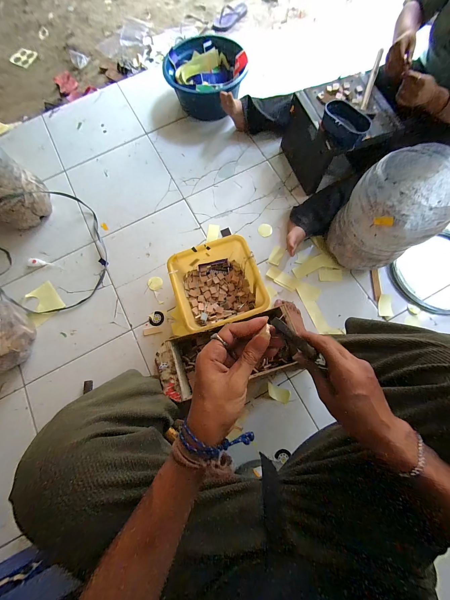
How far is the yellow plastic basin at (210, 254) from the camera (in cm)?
75.4
